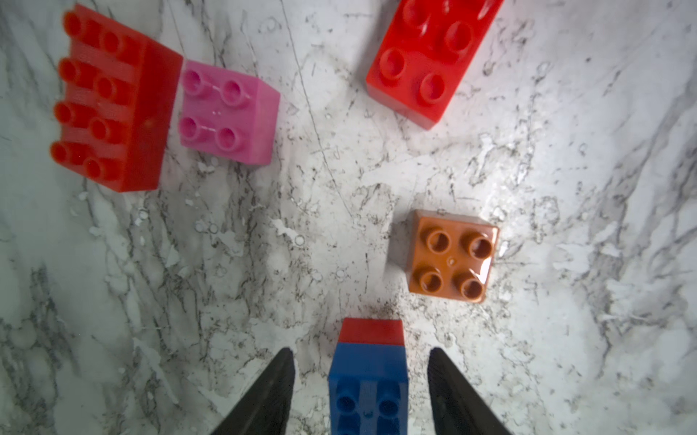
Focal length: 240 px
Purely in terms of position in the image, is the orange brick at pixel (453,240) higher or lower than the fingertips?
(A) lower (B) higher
(B) higher
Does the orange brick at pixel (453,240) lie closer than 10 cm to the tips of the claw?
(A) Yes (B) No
(A) Yes
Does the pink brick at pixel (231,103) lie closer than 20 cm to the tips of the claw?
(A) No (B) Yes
(B) Yes
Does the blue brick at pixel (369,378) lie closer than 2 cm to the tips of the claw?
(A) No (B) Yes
(B) Yes
